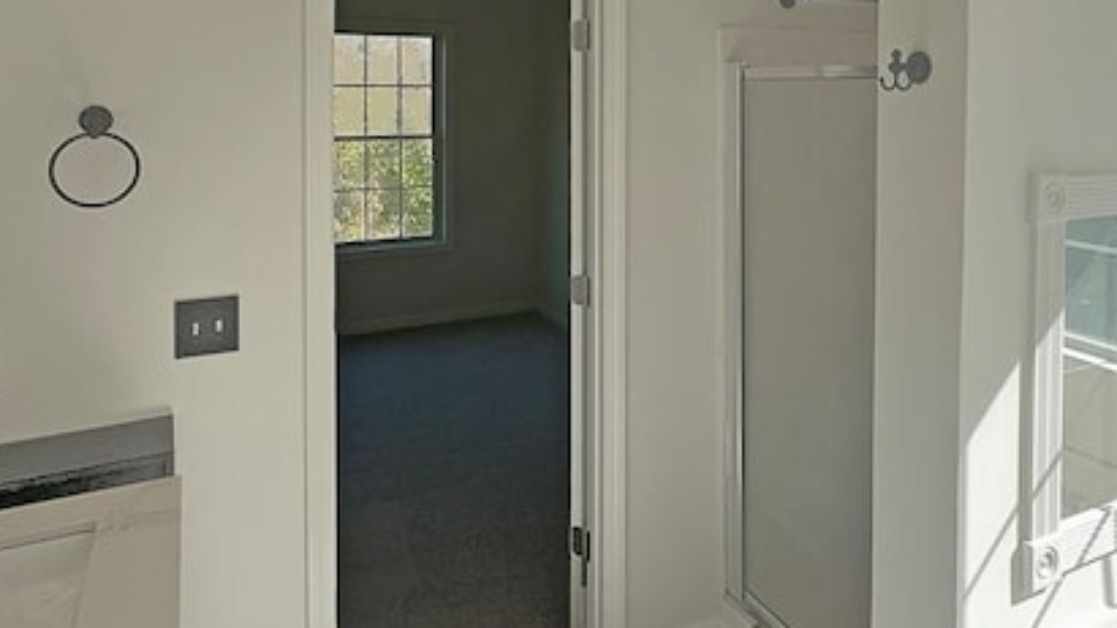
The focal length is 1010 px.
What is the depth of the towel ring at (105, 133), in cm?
197.1
